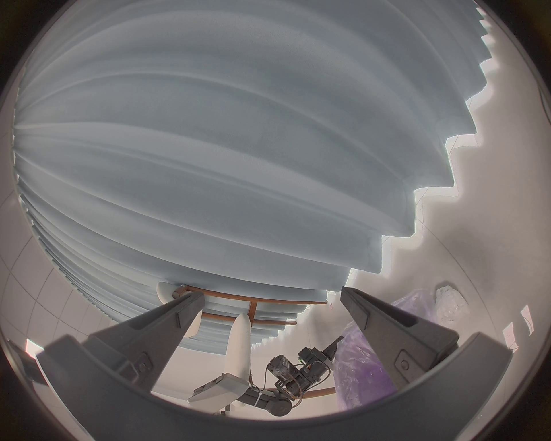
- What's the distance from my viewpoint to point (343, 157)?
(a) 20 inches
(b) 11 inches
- b
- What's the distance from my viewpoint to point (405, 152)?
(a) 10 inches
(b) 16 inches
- a
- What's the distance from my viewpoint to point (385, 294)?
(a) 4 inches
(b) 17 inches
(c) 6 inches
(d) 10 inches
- b
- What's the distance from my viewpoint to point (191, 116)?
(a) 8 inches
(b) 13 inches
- a
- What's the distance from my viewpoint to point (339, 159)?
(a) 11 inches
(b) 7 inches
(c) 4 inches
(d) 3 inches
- a
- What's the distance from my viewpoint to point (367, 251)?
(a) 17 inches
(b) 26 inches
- a
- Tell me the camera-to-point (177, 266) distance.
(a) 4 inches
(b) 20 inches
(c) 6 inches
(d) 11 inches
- b
